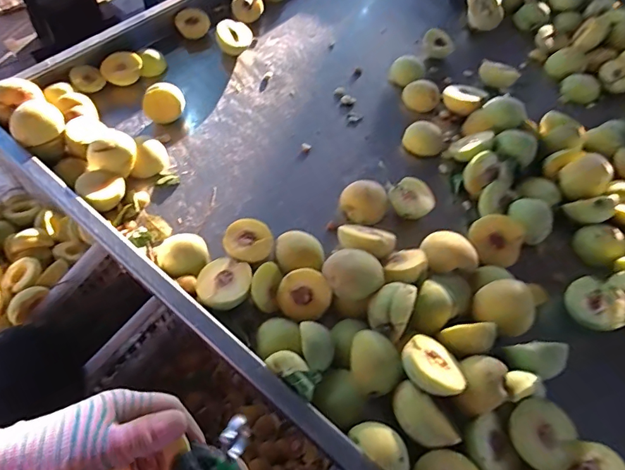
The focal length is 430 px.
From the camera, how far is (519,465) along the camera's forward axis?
1.440ft

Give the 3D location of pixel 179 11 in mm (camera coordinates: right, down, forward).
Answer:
(-256, -429, 778)

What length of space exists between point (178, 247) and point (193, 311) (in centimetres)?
10.1

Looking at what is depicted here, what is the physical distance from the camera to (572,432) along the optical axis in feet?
1.474

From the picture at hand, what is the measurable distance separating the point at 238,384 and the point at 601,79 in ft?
2.748

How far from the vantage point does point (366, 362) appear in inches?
17.52

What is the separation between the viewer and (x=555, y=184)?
2.109ft

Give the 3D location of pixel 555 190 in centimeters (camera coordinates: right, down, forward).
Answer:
(33.9, -6.4, 63.3)

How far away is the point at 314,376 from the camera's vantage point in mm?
429

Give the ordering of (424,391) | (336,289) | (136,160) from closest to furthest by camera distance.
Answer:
1. (424,391)
2. (336,289)
3. (136,160)

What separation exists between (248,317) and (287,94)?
1.347 ft

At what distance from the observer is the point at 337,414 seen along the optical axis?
0.430 meters

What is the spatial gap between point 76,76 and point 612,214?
0.827 m

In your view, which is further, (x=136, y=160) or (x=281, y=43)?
(x=281, y=43)

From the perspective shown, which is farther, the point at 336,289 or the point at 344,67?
the point at 344,67

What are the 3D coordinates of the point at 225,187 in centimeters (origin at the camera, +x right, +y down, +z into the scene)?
(-12.8, -7.1, 61.4)

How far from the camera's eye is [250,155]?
0.650 meters

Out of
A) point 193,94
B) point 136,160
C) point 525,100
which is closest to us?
point 136,160

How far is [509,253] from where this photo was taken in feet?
1.878

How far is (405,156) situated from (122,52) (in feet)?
1.697

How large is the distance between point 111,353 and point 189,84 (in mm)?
465

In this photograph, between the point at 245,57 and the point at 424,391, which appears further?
the point at 245,57

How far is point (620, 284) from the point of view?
22.01 inches
